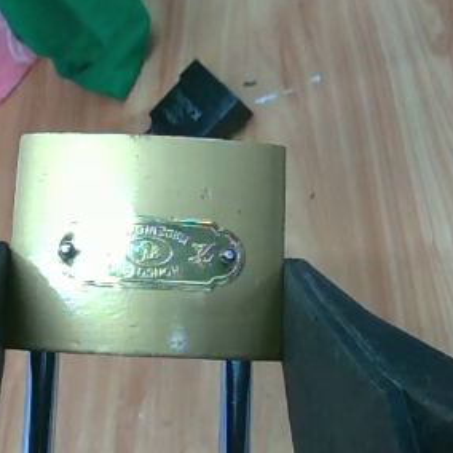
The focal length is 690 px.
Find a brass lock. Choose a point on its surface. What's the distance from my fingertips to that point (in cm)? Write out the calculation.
Where the fingertips would meet: pixel (147, 266), depth ≈ 14.9 cm
Brass lock: pixel (150, 212), depth ≈ 13.8 cm
Ahead = object depth − fingertip depth = 13.8 − 14.9 = -1.1 cm
Right of the fingertips ≈ 0.1 cm
Down from the fingertips ≈ -1.2 cm
Distance = √(ahead² + right² + down²) = √((-1.1)² + 0.1² + (-1.2)²) = 1.6 cm
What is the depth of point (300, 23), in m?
0.436
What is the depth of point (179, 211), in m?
0.138
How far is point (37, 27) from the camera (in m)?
0.402
